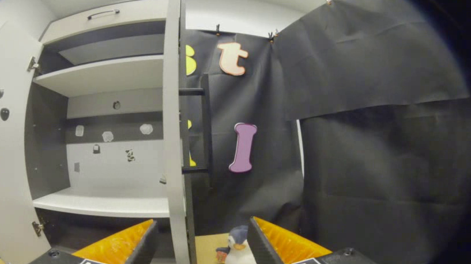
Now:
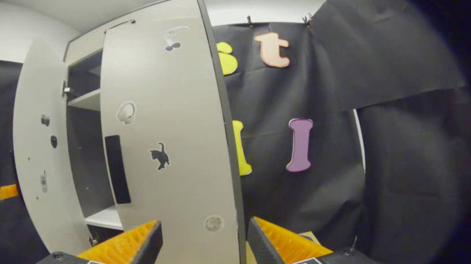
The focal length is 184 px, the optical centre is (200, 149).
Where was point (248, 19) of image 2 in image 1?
[217, 27]
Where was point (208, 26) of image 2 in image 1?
[182, 28]
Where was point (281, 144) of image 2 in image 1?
[225, 145]
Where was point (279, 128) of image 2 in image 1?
[225, 130]
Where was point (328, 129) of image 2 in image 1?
[271, 135]
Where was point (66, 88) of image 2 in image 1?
[35, 64]
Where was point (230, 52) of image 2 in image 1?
[191, 55]
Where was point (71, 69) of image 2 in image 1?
[45, 47]
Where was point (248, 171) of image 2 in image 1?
[193, 168]
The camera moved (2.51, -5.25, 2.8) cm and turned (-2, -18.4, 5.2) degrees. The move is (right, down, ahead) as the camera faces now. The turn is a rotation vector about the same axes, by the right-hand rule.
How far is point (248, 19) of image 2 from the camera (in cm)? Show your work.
Match in image 1: (217, 27)
Lens distortion: too large to triangulate
Depth: about 81.8 cm
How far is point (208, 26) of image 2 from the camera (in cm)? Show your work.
Match in image 1: (182, 28)
Lens distortion: too large to triangulate
Depth: about 36.3 cm
